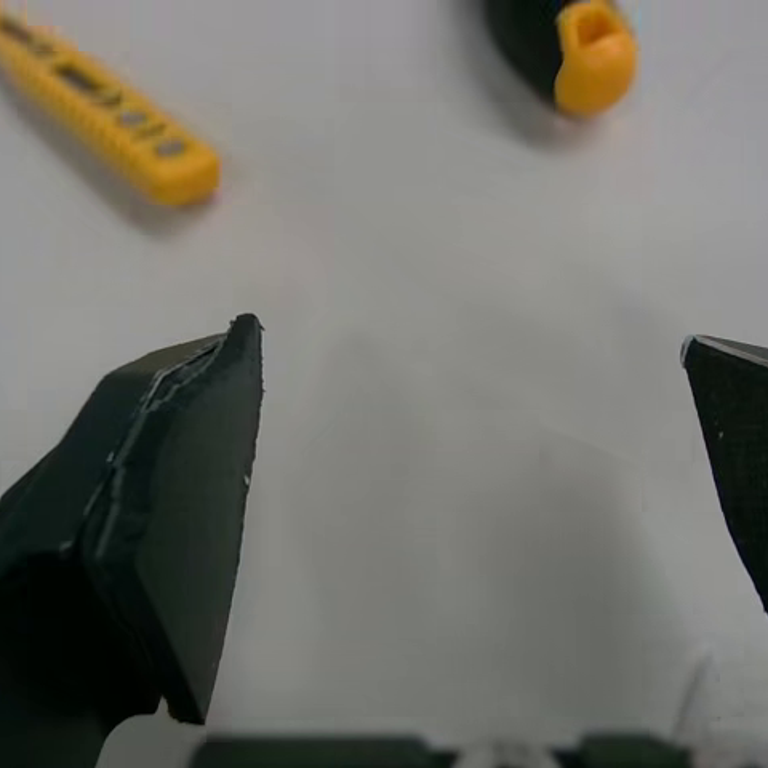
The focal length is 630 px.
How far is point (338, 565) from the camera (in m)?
0.10
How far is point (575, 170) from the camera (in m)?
0.14
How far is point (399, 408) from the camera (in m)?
0.12
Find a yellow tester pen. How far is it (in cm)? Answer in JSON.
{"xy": [175, 168], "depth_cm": 13.1}
